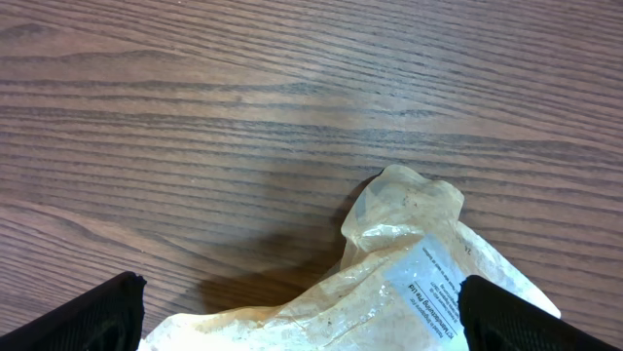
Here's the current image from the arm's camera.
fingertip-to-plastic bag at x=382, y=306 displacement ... Right by 35mm, down by 49mm, forward by 39mm.
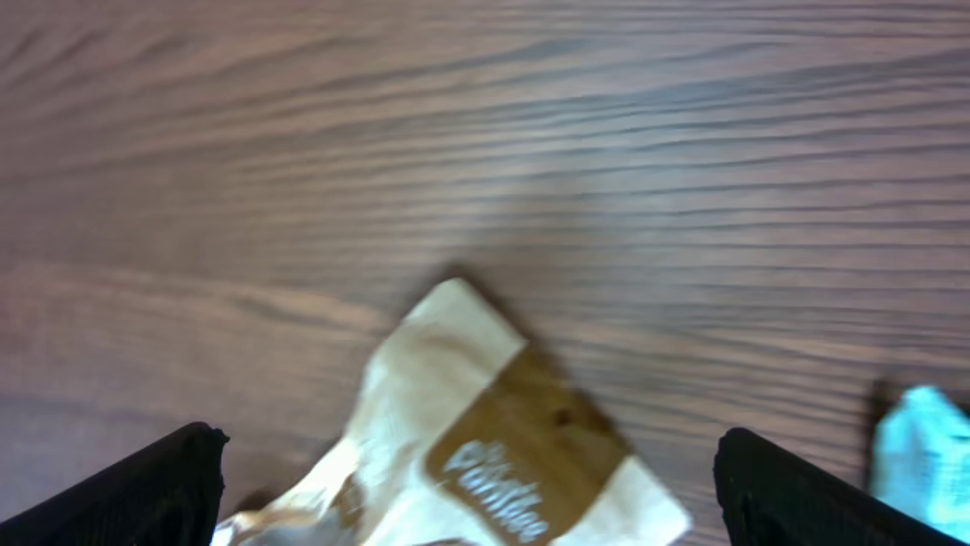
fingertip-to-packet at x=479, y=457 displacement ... Left by 1mm, down by 76mm, forward by 74mm.
